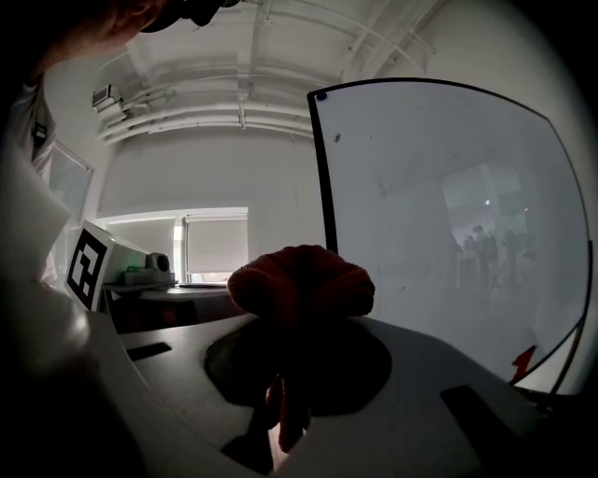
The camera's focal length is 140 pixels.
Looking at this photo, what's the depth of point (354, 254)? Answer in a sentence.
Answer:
It's 0.23 metres away.
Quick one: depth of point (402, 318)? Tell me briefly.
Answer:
Depth: 0.19 metres.
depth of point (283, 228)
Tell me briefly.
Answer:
1.49 metres or so.
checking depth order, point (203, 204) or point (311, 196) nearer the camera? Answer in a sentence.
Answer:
It's point (203, 204).
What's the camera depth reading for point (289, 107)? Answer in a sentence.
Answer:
It's 1.20 metres away.
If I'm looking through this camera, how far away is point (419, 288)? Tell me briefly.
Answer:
0.19 metres, roughly.
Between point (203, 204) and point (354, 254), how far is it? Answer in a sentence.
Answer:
It's about 1.55 metres.
